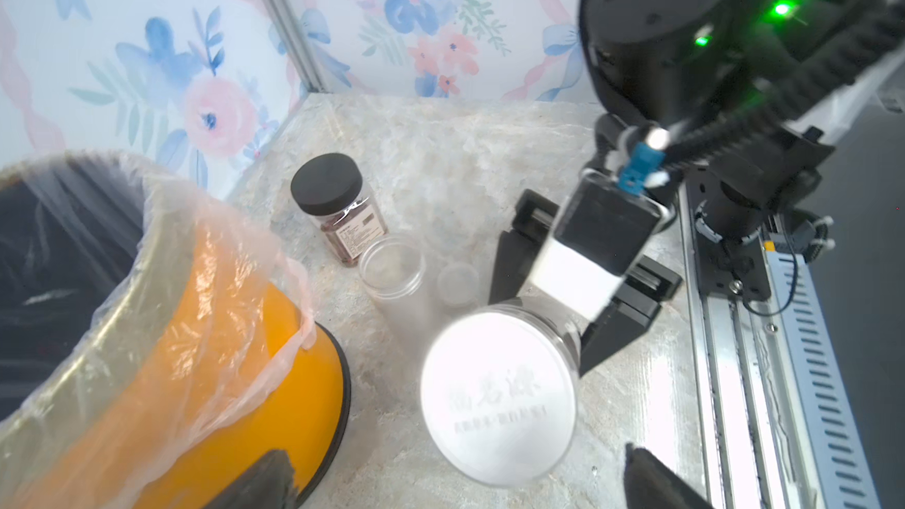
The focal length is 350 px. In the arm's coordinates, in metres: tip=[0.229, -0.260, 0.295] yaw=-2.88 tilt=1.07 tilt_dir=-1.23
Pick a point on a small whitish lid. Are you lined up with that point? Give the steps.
Small whitish lid: at (498, 388)
Where the gripper would land if lowered straight down: (479, 478)
Gap right in the picture ~ 0.010 m
Gap up in the picture ~ 0.027 m
Picture right, in the arm's axes = (cos(yaw), sin(yaw)) = (cos(-2.88), sin(-2.88)) = (-0.966, -0.259)
Picture up, in the arm's axes = (-sin(yaw), cos(yaw)) = (0.259, -0.966)
Move = gap right * picture right + gap up * picture up = 0.010 * (-0.966, -0.259) + 0.027 * (0.259, -0.966) = (-0.003, -0.029) m
Goal = tip + move = (0.229, -0.260) + (-0.003, -0.029) = (0.226, -0.289) m
Distance to move = sqrt((-0.003)**2 + (-0.029)**2) = 0.029 m
Lined up (within 0.02 m)? 0.029 >= 0.02, so no
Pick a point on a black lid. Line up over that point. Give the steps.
Black lid: at (326, 183)
Where the gripper would land if lowered straight down: (479, 478)
Gap right in the picture ~ -0.185 m
Gap up in the picture ~ 0.301 m
Picture right, in the arm's axes = (cos(yaw), sin(yaw)) = (cos(-2.88), sin(-2.88)) = (-0.966, -0.259)
Picture up, in the arm's axes = (-sin(yaw), cos(yaw)) = (0.259, -0.966)
Move = gap right * picture right + gap up * picture up = -0.185 * (-0.966, -0.259) + 0.301 * (0.259, -0.966) = (0.257, -0.243) m
Goal = tip + move = (0.229, -0.260) + (0.257, -0.243) = (0.486, -0.503) m
Distance to move = sqrt(0.257**2 + (-0.243)**2) = 0.354 m
Lined up before the move (within 0.02 m)? 0.354 >= 0.02, so no
